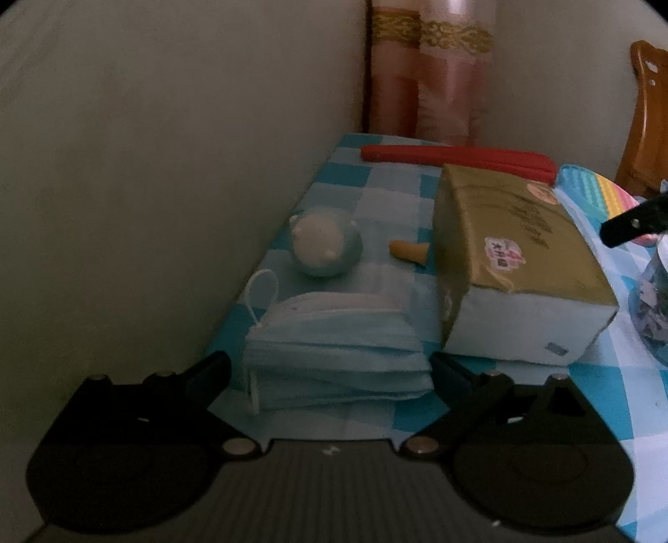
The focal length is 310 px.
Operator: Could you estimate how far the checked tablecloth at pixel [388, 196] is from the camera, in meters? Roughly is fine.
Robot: 0.29 meters
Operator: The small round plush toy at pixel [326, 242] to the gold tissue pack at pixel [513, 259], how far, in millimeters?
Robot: 102 millimeters
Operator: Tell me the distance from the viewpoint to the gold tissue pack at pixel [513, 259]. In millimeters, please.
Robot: 128 millimeters
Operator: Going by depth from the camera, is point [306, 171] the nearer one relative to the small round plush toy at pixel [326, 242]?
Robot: no
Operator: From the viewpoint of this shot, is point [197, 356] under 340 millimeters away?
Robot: yes
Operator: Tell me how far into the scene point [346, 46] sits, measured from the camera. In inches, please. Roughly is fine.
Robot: 13 inches
